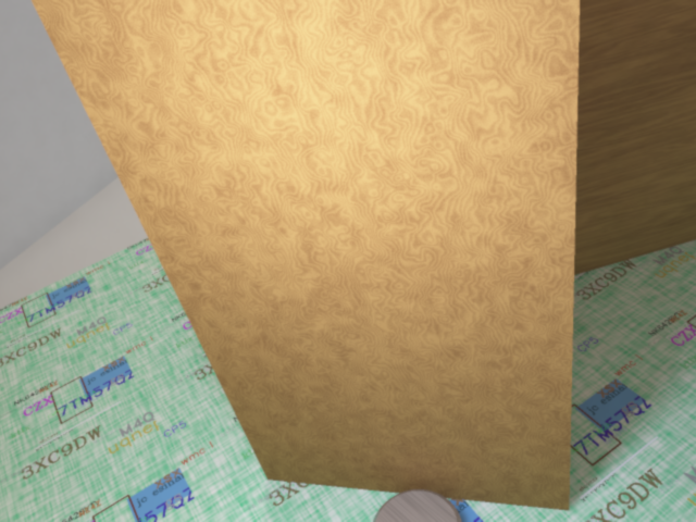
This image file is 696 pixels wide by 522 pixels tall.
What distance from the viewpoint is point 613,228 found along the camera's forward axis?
0.827m

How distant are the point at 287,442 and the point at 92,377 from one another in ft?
1.185

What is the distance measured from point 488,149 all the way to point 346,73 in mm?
94

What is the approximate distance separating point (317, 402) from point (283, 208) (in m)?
0.219

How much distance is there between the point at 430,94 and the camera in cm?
38.3

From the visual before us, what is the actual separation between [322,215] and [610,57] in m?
0.402

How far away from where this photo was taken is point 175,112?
435mm

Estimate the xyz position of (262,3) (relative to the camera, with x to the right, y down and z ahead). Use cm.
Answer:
(-4.6, -14.0, 37.2)

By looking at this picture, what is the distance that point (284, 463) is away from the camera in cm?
69.6

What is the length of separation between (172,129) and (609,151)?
1.688ft

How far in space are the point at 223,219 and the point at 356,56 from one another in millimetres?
166

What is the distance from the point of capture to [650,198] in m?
0.808

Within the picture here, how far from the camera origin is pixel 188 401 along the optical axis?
0.834 m

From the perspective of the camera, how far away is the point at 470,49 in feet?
1.179

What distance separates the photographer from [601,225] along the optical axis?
819 millimetres

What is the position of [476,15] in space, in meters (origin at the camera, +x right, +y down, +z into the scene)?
(0.066, -0.126, 0.347)

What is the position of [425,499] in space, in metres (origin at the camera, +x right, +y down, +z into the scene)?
(0.073, 0.223, 0.632)

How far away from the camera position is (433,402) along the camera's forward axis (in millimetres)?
570
